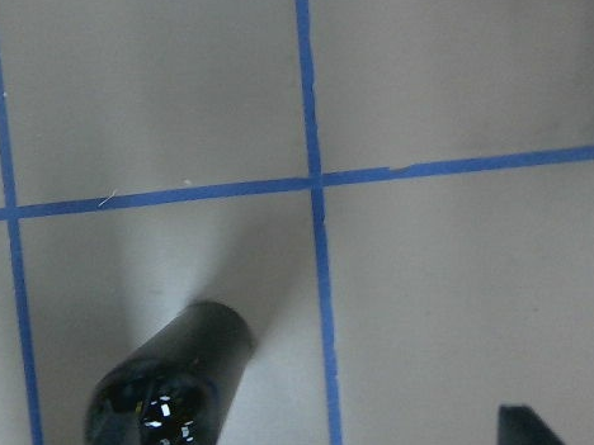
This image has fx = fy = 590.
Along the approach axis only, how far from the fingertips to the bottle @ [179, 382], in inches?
I'd say 5.9 in.
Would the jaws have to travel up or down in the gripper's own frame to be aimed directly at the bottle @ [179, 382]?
It's down.
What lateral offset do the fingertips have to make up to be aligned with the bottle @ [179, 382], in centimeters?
I'd say 6.1 cm to the left.
